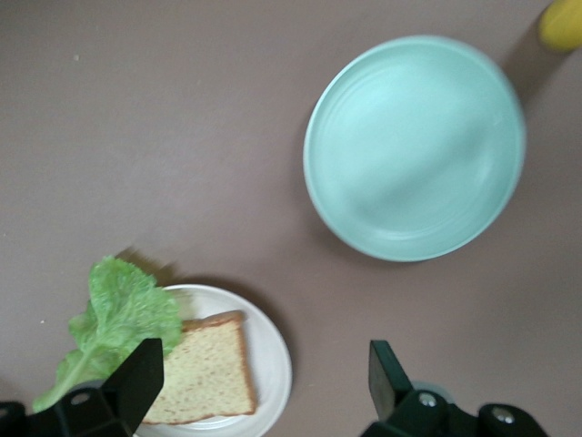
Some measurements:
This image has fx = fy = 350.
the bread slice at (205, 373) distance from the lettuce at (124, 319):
99 mm.
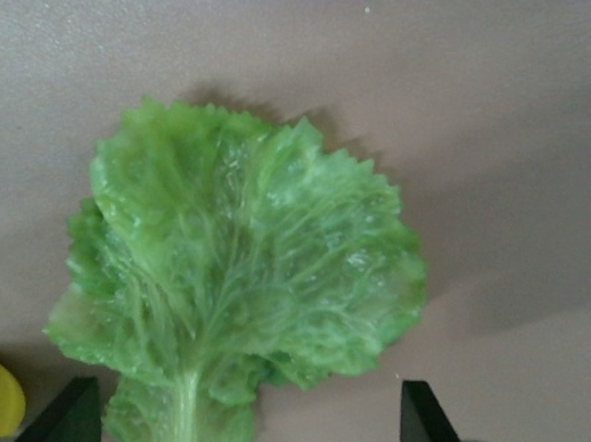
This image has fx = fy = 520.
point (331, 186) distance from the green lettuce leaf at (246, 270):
37 mm.
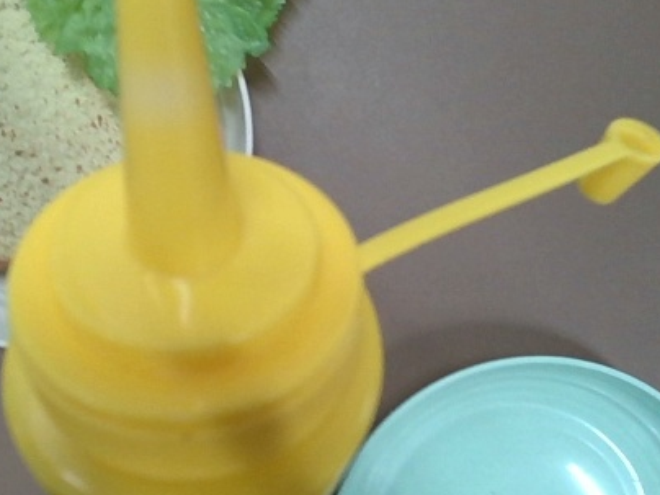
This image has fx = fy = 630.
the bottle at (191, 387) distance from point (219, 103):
248 mm.
